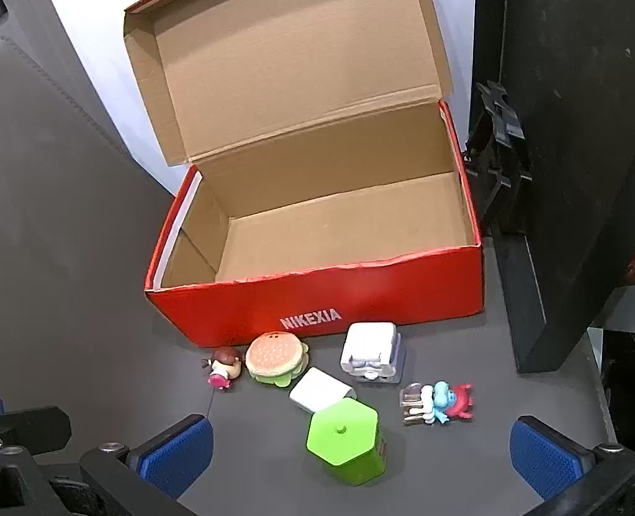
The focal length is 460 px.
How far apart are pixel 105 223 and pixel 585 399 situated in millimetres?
499

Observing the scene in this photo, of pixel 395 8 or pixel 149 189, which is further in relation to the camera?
pixel 149 189

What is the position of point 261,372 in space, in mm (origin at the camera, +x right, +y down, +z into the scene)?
(-51, 102, 404)

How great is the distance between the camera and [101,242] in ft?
1.52

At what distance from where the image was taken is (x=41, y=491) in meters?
0.07

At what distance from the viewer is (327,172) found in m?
0.53

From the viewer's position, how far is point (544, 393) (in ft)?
1.08

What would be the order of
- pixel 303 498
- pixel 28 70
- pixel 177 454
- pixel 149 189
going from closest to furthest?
pixel 177 454, pixel 303 498, pixel 28 70, pixel 149 189

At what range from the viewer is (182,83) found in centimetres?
50.1

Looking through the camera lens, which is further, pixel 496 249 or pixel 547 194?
pixel 496 249

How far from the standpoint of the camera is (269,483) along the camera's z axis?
1.156 ft

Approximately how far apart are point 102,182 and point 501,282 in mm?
431

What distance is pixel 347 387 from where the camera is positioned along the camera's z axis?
1.232ft

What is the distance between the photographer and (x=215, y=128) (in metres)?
0.51

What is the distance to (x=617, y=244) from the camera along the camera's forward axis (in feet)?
0.73

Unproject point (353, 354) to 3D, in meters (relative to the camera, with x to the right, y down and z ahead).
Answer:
(0.029, 0.078, 0.367)

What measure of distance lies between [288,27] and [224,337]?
32.8 centimetres

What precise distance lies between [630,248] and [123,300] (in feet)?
1.57

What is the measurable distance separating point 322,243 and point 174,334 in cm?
19.6

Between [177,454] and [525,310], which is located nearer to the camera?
[177,454]

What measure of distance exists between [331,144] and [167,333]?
278mm

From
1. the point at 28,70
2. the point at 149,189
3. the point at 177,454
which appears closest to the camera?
the point at 177,454

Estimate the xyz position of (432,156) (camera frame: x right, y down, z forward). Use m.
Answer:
(0.125, -0.115, 0.495)
